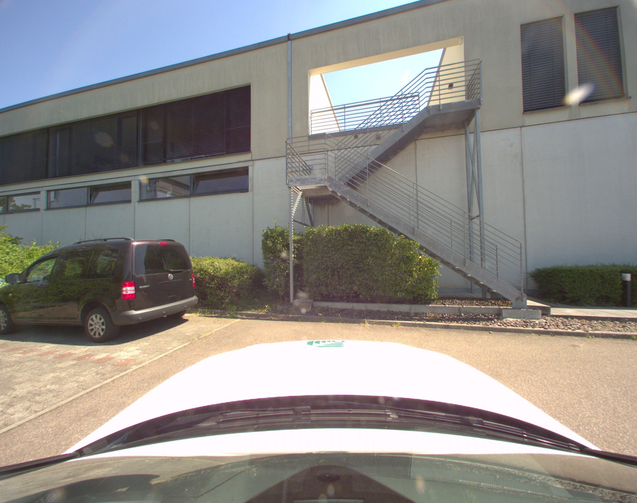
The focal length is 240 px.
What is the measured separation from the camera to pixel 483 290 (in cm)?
615

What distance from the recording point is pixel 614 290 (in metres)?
5.38

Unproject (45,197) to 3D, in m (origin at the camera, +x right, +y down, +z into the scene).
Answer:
(-13.69, -2.55, 11.76)

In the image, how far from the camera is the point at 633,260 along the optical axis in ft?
20.5

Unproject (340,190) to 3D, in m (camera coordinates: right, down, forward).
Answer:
(0.44, -1.45, 5.88)

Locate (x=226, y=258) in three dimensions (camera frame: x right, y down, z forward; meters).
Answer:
(-3.18, 0.27, 7.83)

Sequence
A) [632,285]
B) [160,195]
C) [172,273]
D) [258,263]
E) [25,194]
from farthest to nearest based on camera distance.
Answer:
[25,194] > [160,195] > [258,263] > [632,285] > [172,273]

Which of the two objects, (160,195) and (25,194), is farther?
(25,194)

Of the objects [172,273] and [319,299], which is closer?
[172,273]

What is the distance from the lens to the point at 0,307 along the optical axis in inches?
201

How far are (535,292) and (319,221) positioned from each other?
6567mm

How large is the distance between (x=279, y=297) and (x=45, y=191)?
46.0 feet

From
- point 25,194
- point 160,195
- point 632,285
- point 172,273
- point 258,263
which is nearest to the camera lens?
point 172,273

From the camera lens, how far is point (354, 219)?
26.3 feet

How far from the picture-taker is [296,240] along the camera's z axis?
663cm

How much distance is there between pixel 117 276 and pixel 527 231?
992 centimetres

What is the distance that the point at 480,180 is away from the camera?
622cm

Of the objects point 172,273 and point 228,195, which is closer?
point 172,273

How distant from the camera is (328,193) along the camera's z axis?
7007mm

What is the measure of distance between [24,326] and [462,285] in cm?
1067

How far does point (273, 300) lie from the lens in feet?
21.6

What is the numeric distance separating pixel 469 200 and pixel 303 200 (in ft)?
16.1

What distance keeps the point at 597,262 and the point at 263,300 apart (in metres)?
9.02
